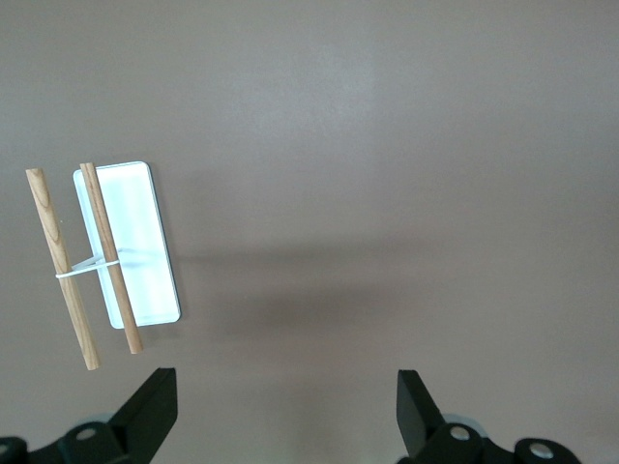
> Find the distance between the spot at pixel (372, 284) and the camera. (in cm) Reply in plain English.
It's roughly 55.4 centimeters from the lens.
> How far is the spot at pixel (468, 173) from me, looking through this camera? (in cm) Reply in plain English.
I'd say 51.7 centimeters.
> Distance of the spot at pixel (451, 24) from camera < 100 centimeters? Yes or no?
Yes
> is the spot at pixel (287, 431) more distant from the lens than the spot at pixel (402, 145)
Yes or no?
Yes
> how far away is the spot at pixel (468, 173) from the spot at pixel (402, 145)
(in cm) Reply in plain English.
About 10.0 centimeters apart.
